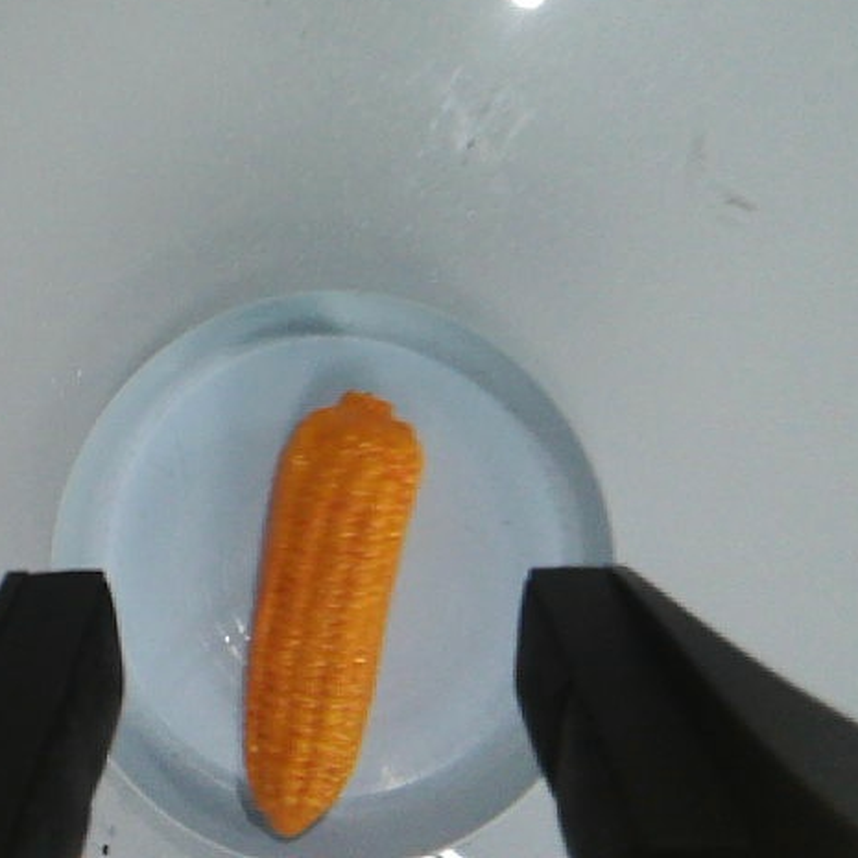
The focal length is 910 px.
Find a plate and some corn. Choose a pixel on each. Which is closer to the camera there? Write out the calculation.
Plate: pixel (165, 499), depth: about 31.5 cm
Corn: pixel (349, 465), depth: about 26.8 cm
Depths: 26.8 < 31.5
Closer: corn
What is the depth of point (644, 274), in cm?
31.0
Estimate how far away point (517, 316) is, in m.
0.31
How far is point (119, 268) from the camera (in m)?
0.32
